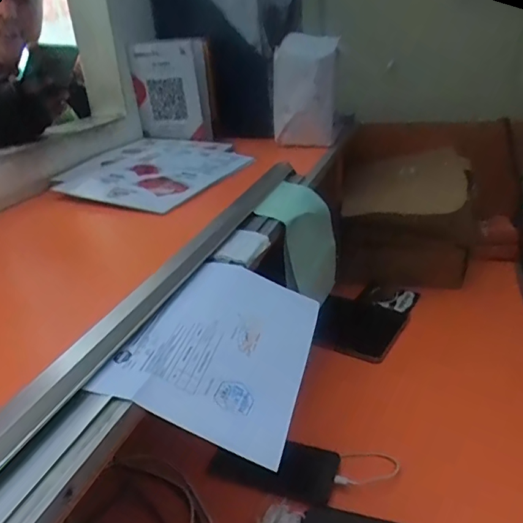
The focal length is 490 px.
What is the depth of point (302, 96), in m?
0.91
